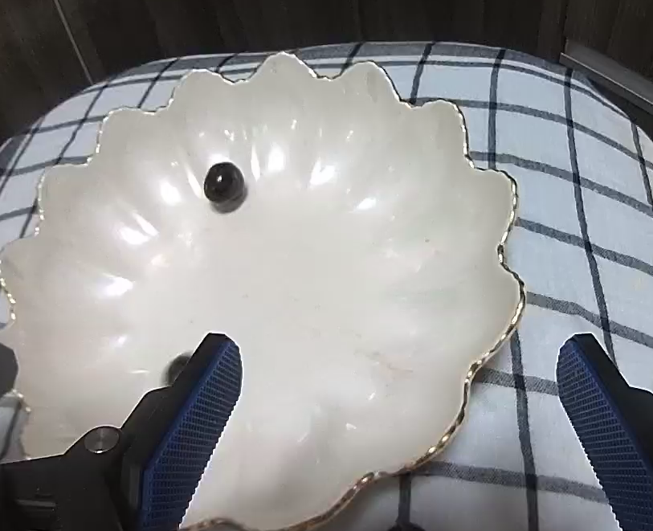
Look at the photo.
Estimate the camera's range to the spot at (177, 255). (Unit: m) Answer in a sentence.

The spot at (177, 255) appears at a camera distance of 0.311 m.

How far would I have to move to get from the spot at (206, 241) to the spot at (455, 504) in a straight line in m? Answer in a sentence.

Taking depth into account, the spot at (206, 241) and the spot at (455, 504) are 0.213 m apart.

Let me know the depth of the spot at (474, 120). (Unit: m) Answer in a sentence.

Measured from the camera, the spot at (474, 120) is 0.341 m away.

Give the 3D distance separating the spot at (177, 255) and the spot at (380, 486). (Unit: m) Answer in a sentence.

The direct distance between the spot at (177, 255) and the spot at (380, 486) works out to 0.186 m.

